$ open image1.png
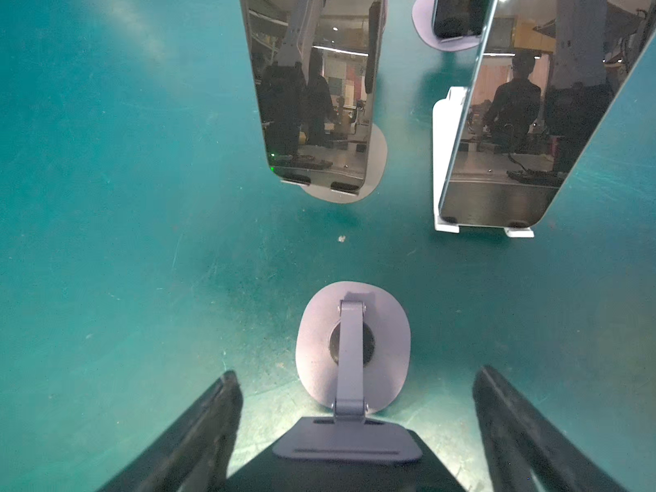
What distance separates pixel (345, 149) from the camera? Around 17 centimetres.
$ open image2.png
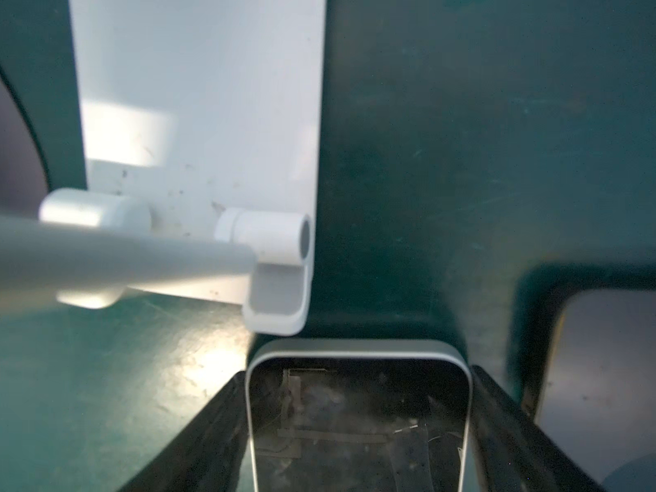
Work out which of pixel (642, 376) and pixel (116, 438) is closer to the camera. Should be pixel (642, 376).
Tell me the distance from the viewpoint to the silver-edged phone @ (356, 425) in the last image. It's roughly 9 centimetres from the lens.
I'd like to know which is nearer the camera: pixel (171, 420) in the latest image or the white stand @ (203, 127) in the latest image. The white stand @ (203, 127) in the latest image, it seems.
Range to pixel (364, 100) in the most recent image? Around 8 centimetres.
